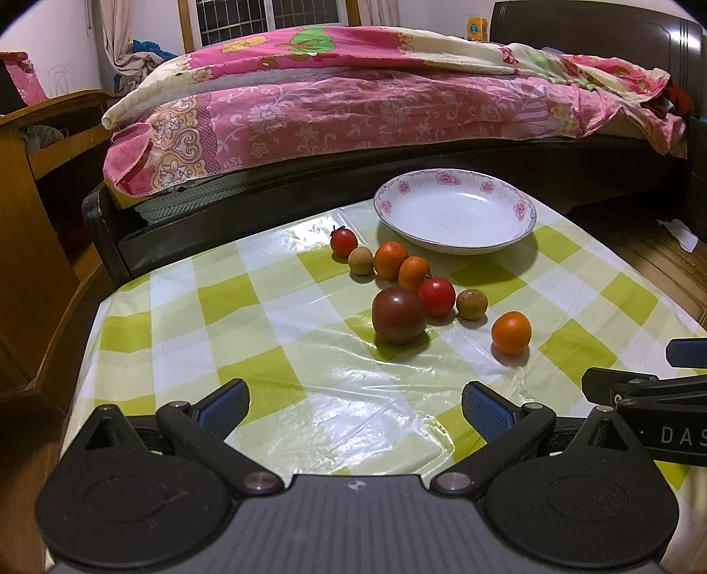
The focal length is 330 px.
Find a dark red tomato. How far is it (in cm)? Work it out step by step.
Position in the image: (344, 242)
Opposite edges: (333, 251), (351, 231)
Span in the image = √((351 - 333)² + (251 - 231)²) = 27 px
True span ≈ 2.8 cm
Depth = focal length × true span / span in the image = 330 × 2.8 / 27 = 34.2 cm
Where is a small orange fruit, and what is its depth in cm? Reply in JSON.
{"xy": [511, 331], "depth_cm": 21.8}
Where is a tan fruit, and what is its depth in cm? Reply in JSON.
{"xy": [472, 303], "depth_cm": 24.8}
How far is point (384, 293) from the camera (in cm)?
24.1
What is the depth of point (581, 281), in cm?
27.4
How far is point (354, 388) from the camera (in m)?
0.22
